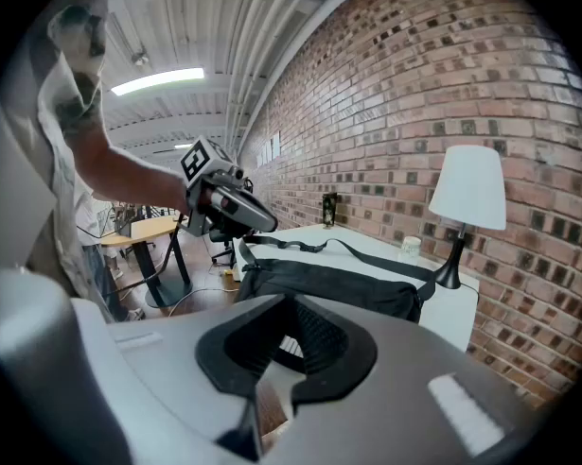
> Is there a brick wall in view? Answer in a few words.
Yes, there is.
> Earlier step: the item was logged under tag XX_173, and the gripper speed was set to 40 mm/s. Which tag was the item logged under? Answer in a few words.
Tag XX_173
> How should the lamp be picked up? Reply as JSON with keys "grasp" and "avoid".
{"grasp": "the dark stand below the shade", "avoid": "squeezing the shade or tugging the cord"}
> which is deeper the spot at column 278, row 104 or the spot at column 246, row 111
The spot at column 246, row 111.
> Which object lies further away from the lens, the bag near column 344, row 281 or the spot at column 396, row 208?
The spot at column 396, row 208.
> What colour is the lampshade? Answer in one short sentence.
The lampshade is white.
